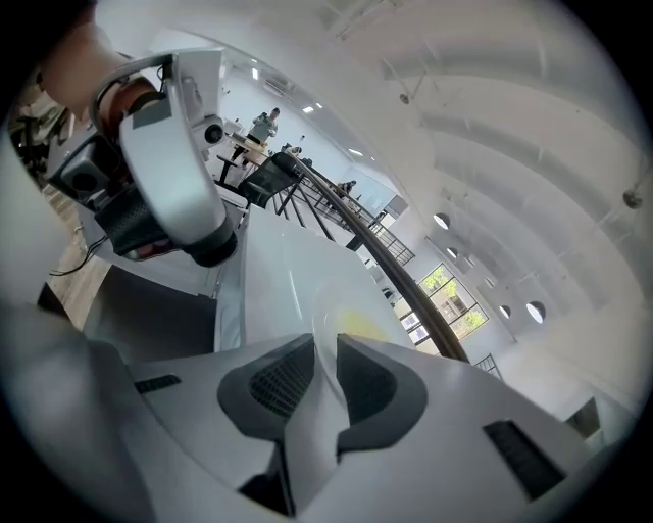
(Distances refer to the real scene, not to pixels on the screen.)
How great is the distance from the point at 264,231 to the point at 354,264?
185 millimetres

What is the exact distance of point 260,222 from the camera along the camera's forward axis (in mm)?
205

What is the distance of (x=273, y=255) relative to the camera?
173mm

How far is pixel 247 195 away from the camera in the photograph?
5.192 ft

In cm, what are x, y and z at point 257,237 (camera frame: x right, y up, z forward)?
(-8.1, 2.7, 17.7)

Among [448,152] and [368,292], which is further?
[448,152]

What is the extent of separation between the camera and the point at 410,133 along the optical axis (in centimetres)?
292.4

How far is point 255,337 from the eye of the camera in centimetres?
9.8

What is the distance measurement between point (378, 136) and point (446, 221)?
8.998 feet

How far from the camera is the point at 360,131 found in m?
2.872

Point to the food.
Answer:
[357,325]

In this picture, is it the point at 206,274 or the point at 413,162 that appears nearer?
the point at 206,274

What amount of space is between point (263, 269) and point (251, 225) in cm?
7.4

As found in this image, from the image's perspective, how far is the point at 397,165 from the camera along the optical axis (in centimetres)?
366.8

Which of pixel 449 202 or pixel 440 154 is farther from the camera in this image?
pixel 449 202

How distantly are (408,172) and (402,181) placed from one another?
0.337m

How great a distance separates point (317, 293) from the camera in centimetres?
17.3

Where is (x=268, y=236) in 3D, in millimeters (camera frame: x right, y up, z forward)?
(-72, 31, 193)
